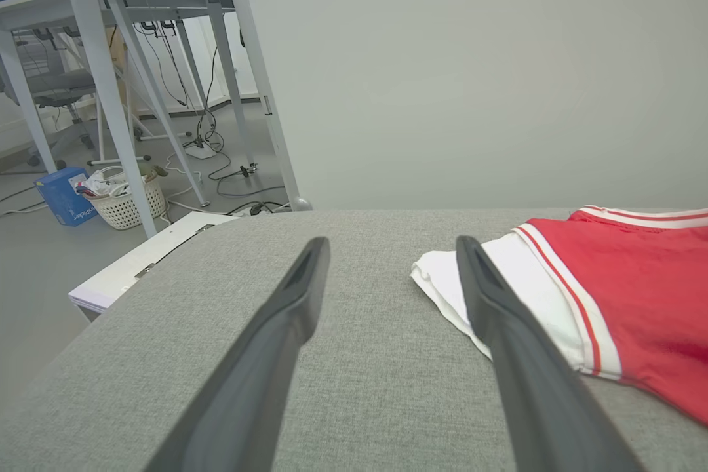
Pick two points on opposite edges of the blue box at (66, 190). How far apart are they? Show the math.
Physical size: about 20.6 cm
Opposite edges: (57, 171), (82, 223)
Apparent size = sqrt((82 - 57)^2 + (223 - 171)^2) = 58 px
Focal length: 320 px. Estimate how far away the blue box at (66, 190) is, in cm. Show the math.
Distance = focal length * physical size / apparent size = 320 * 20.6 / 58 = 113.7 cm
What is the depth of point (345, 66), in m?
0.51
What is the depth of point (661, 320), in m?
0.18
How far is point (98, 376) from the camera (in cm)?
22.5
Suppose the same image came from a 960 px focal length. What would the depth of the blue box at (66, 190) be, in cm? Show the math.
Distance = focal length * physical size / apparent size = 960 * 20.6 / 58 = 341.0 cm
